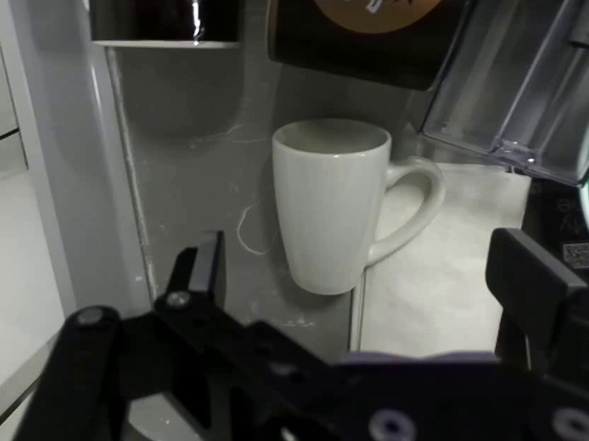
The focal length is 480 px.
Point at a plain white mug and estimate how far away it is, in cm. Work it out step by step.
Location: (333, 172)
Edge pixels: (278, 213), (444, 190)
Size in the image = sqrt((444 - 278)^2 + (213 - 190)^2) = 168 px
True size: about 10.2 cm
Distance = focal length * true size / size in the image = 480 * 10.2 / 168 = 29.1 cm
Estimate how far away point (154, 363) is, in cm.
10.9
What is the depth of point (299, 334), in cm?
38.2
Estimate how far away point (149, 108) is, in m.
0.355
